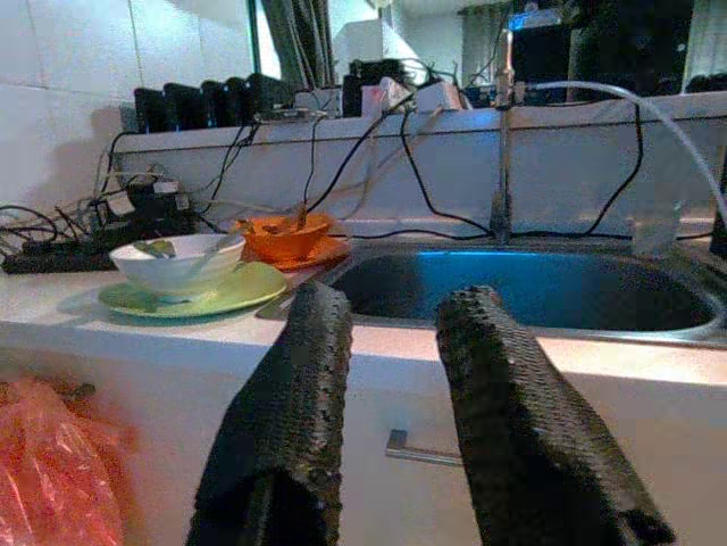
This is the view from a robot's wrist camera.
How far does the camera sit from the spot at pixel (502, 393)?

69 millimeters

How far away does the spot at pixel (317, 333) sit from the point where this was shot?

81 millimeters

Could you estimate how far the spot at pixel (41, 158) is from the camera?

930 millimeters

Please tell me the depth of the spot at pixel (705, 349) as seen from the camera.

387 millimeters

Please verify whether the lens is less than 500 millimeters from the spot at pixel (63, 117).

No

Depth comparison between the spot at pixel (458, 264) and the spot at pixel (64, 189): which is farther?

The spot at pixel (64, 189)

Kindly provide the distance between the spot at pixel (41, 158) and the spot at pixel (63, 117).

106 millimeters

